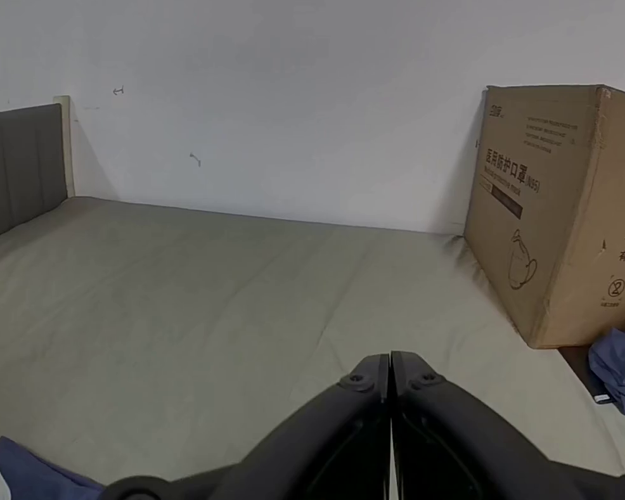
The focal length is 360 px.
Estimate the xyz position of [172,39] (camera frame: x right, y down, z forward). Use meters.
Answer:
(-0.501, -0.662, 1.021)

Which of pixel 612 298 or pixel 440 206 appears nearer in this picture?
pixel 612 298

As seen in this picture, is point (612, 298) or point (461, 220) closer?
point (612, 298)

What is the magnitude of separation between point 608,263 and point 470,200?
2.083ft

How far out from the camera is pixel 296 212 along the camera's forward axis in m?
1.198

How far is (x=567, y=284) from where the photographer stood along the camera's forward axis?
0.525 metres

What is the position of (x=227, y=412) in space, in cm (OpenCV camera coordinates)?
(-12.5, 22.5, 47.2)

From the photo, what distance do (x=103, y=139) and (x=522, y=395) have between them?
1474 millimetres

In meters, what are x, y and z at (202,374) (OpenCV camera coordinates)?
(-0.176, 0.193, 0.536)

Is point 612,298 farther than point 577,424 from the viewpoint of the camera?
Yes

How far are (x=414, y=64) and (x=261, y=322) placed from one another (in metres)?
0.835

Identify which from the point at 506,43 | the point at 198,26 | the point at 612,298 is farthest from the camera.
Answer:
the point at 198,26

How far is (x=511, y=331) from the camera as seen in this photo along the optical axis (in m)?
0.649

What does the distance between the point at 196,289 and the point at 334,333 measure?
0.313 metres

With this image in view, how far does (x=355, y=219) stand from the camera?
1.178 m

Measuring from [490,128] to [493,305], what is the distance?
1.719 feet

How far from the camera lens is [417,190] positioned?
1.108m

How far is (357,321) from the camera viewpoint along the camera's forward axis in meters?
0.681

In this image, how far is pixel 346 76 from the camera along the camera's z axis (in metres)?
0.994

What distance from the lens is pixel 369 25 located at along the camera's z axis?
36.14 inches

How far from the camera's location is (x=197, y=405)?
478mm

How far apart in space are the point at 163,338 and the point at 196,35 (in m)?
0.924

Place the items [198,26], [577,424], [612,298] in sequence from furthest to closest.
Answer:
[198,26]
[612,298]
[577,424]
